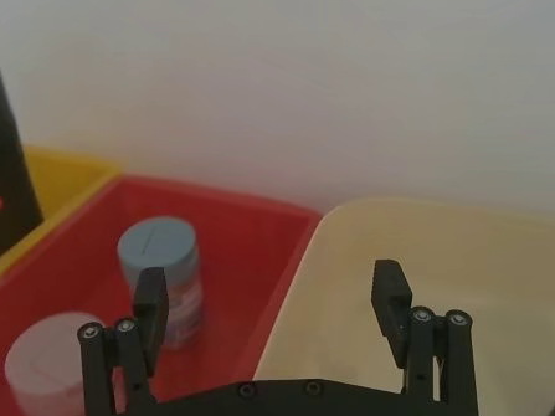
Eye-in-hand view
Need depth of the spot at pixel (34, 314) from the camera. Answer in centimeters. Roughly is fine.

Approx. 32 centimeters.

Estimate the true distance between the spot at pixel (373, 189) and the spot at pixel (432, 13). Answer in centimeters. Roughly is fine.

Approx. 13 centimeters.

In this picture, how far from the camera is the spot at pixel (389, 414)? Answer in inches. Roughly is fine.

Approx. 4 inches.

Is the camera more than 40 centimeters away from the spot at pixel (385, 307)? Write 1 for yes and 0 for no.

0

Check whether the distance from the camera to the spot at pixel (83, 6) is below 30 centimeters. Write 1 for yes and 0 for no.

0

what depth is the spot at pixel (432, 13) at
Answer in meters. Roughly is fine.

Approx. 0.28 meters.

